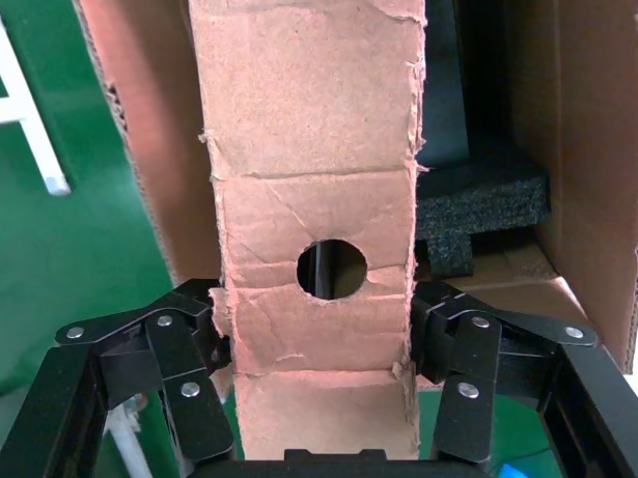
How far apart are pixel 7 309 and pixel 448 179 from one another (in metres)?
1.817

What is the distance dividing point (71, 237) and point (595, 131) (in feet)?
5.043

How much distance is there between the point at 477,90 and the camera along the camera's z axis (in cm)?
49.5

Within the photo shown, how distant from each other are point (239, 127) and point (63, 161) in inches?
57.74

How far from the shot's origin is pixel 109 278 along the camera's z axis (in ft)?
4.943

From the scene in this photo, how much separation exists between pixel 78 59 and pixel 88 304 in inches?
33.23

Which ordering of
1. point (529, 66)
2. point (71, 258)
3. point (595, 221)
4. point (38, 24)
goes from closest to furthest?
point (595, 221)
point (529, 66)
point (38, 24)
point (71, 258)

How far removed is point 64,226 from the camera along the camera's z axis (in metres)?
1.436

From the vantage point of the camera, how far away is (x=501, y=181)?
0.398 m

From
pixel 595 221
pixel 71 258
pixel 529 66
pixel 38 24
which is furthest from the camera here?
pixel 71 258

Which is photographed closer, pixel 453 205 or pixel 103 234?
pixel 453 205

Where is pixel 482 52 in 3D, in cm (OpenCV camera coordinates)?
(16.4, -18.9, 47.8)

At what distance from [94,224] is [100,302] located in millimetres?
317

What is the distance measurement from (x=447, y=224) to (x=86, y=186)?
128.2 centimetres

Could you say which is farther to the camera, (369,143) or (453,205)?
(453,205)

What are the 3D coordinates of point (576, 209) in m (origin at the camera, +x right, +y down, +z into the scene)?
(0.186, -0.021, 0.347)

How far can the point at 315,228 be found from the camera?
0.389 feet

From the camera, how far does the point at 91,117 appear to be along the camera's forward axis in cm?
127.2

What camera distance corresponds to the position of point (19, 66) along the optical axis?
48.41 inches

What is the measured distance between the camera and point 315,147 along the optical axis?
0.368ft

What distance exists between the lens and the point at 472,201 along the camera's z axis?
0.394 meters

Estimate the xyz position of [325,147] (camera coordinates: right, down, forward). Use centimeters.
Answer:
(0.1, -2.2, 11.2)

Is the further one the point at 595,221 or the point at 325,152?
the point at 595,221
